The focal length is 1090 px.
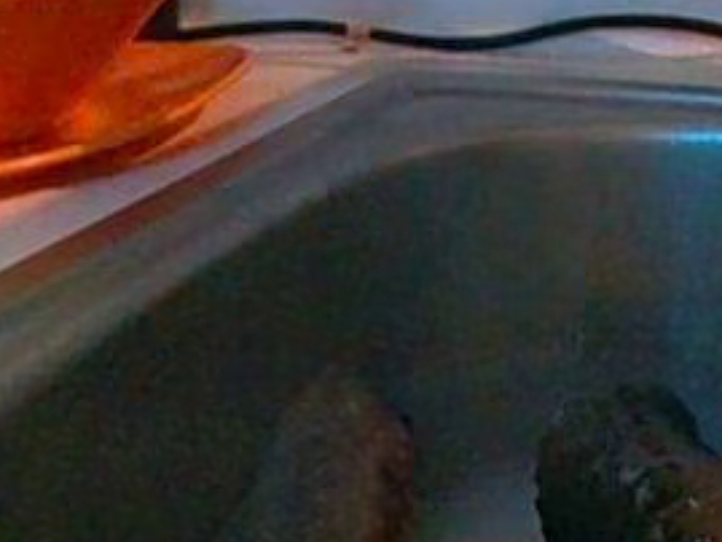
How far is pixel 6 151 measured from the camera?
14.06 inches

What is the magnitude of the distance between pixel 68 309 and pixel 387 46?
28.1 centimetres

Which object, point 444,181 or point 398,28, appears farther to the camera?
point 398,28

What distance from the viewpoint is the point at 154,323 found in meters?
0.263

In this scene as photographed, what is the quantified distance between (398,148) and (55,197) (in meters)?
0.115

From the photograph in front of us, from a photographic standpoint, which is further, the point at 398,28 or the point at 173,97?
the point at 398,28

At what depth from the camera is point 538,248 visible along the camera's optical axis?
15.27 inches

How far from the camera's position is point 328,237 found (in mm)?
335

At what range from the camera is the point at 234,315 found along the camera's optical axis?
0.292 m

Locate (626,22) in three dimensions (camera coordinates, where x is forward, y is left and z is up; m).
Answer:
(0.459, -0.114, 0.106)

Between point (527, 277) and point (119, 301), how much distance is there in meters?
0.177

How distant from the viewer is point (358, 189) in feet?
1.150

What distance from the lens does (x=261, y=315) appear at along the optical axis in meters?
0.303

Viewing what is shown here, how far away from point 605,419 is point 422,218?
28.1 cm

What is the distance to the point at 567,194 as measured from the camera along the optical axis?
386 mm

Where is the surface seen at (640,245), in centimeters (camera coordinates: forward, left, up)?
(38.7, -10.2, 0.9)

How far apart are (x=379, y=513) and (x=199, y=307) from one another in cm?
20.7

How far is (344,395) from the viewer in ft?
0.318

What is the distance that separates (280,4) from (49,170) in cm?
21.2

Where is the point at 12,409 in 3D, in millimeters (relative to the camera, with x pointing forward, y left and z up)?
(217, 70, -28)
